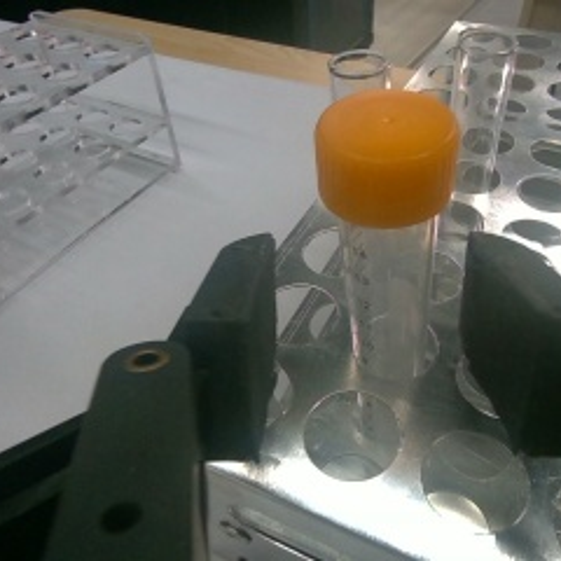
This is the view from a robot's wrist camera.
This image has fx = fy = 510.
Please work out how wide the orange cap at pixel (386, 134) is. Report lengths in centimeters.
1.9
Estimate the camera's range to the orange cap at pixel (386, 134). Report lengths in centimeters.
7.0
